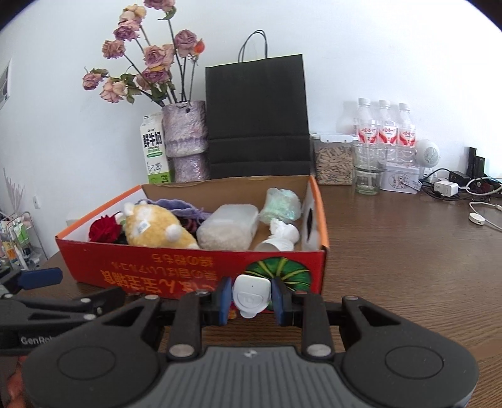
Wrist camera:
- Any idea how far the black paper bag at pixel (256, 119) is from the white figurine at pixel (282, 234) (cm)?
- 34.7 centimetres
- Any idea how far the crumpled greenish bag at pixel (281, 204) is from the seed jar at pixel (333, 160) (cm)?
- 28.4 centimetres
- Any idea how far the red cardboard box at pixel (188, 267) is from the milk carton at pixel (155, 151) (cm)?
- 55.6 centimetres
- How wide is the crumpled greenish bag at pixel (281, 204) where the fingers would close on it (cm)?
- 5.6 centimetres
